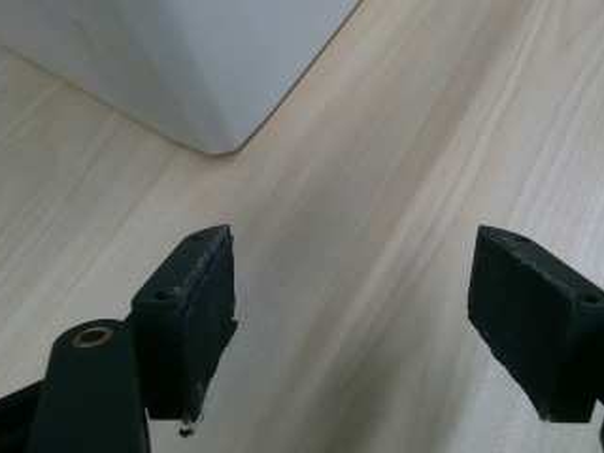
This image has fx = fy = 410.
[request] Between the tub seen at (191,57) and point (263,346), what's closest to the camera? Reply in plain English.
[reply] The nearer one is the tub seen at (191,57).
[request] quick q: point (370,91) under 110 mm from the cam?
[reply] Nope
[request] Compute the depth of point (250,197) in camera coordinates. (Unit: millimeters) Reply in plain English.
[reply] Point (250,197) sits about 163 mm away.
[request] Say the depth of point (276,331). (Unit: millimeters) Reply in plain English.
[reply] The camera is 144 mm from point (276,331).
